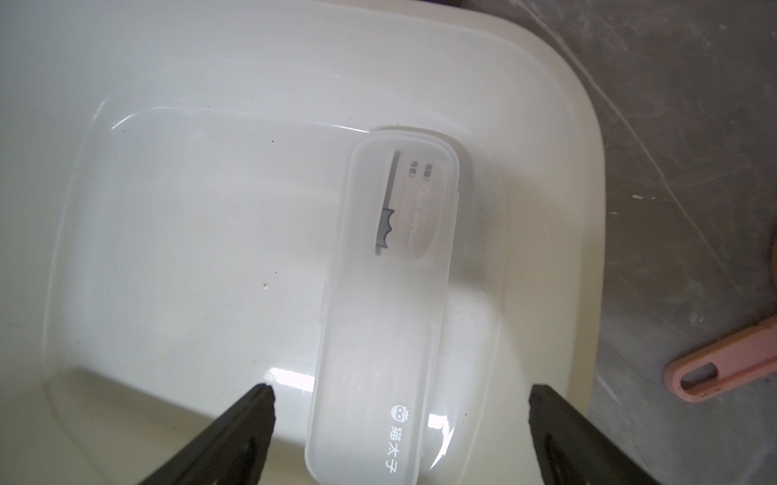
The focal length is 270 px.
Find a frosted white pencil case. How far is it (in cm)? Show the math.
Pixel: (387, 293)
Opposite edges: (323, 302), (442, 320)
Size in the image = sqrt((442 - 323)**2 + (320 - 302)**2) = 120 px
Real size ~ 7.7 cm
Depth = focal length * real size / size in the image = 270 * 7.7 / 120 = 17.3 cm
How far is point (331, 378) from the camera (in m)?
0.173
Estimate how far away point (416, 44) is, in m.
0.125
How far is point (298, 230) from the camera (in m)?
0.193
